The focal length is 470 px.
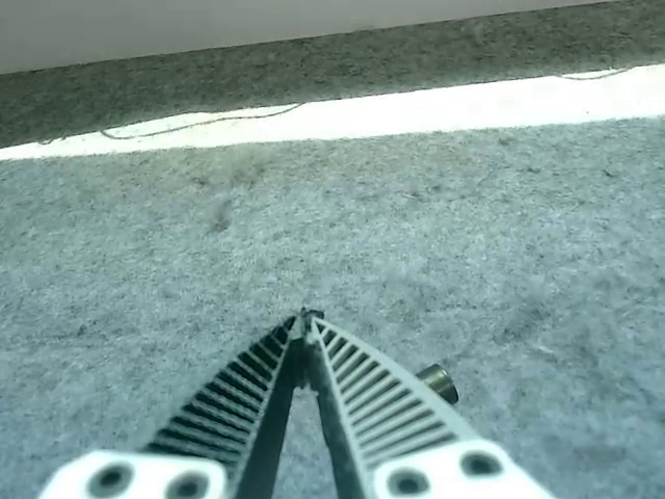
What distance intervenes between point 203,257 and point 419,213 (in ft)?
0.419

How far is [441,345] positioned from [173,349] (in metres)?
0.130

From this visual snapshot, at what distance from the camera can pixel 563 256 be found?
0.244m

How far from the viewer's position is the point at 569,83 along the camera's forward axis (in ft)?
1.114

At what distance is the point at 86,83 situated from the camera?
41.3cm

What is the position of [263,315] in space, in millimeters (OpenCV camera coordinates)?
(-35, 34, 240)

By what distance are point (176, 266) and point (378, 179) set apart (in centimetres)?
13.3

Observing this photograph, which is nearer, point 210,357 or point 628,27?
point 210,357

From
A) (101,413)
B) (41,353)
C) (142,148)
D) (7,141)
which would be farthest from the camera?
(7,141)

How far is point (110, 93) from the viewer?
1.305 ft

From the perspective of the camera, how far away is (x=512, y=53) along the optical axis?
1.222ft

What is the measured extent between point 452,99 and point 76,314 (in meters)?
0.282

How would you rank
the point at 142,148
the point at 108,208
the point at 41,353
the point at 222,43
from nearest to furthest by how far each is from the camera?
the point at 41,353 → the point at 108,208 → the point at 142,148 → the point at 222,43

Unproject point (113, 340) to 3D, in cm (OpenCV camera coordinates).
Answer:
(-11.1, 4.7, 24.0)

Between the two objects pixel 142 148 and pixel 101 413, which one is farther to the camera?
pixel 142 148

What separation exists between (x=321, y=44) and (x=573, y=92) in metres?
0.209

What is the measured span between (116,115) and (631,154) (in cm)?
36.8

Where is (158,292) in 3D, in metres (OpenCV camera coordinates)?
(-0.095, 0.024, 0.256)

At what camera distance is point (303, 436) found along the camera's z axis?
19.9 cm

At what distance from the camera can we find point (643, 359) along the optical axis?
20.5 cm

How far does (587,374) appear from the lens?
0.204 m

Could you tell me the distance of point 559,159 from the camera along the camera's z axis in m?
0.290
